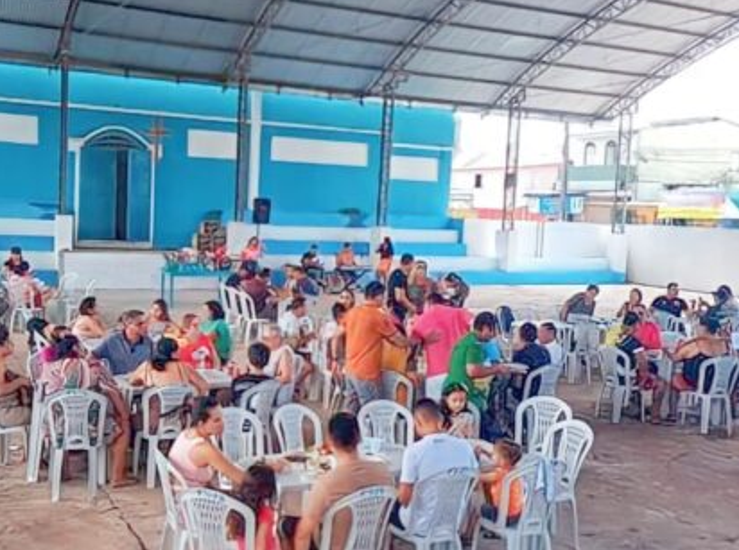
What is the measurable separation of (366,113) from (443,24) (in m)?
4.11

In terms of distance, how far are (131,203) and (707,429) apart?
14.4m

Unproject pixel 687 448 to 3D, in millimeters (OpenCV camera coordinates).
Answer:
(2609, 1432, 7755)

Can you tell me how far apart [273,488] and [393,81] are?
1708 centimetres

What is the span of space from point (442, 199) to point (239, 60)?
730 centimetres

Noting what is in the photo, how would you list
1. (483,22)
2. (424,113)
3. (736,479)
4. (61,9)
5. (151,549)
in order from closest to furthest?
(151,549) → (736,479) → (61,9) → (483,22) → (424,113)

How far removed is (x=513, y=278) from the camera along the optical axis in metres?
22.3

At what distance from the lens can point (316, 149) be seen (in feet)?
70.5

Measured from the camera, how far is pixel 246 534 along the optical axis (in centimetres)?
382

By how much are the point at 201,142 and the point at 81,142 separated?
260 centimetres

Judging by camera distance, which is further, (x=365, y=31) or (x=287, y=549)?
(x=365, y=31)

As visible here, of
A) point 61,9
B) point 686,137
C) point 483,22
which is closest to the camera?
point 61,9

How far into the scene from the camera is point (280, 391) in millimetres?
6534

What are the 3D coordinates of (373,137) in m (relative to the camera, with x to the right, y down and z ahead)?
(0.09, -3.32, 22.31)

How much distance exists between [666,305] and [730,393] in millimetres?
2665

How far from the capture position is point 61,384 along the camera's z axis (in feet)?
19.0

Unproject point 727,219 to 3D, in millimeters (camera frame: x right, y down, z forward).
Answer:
(11023, -1714, 29314)

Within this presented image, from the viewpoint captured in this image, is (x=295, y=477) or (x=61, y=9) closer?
(x=295, y=477)

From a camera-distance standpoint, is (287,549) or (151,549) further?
(151,549)

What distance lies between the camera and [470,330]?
661 cm

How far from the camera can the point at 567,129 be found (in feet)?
79.0

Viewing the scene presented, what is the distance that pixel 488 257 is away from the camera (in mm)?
22863

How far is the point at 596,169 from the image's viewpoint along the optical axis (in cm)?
3446
